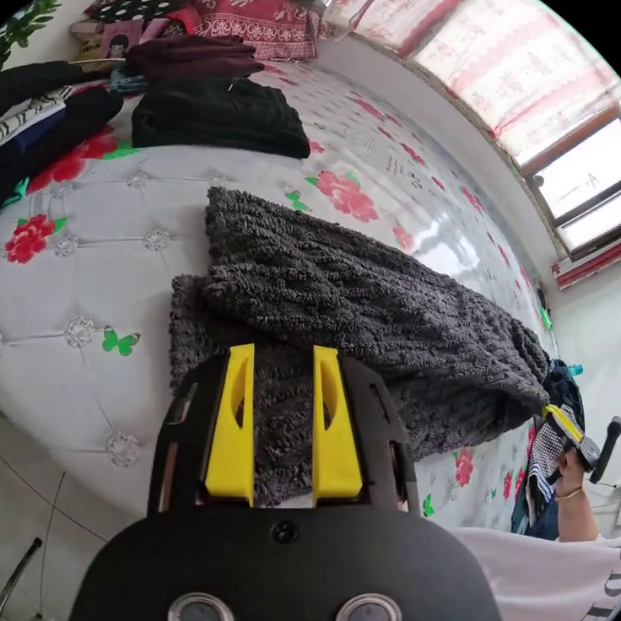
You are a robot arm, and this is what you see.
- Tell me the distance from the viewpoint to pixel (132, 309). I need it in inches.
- 8.2 inches.
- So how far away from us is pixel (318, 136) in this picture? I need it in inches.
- 22.5 inches.
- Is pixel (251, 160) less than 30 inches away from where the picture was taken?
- Yes.
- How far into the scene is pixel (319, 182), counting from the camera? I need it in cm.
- 45.5 centimetres.
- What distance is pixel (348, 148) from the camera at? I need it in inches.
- 24.3 inches.
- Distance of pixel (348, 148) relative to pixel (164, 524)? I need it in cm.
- 80.3 centimetres.
